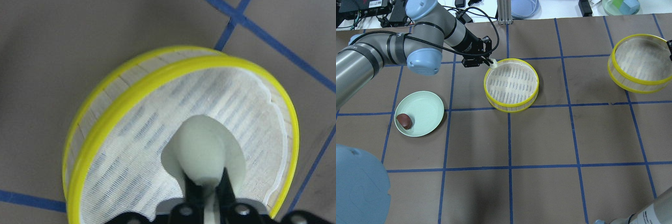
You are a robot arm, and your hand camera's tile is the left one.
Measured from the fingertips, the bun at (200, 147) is 2.2 centimeters away.
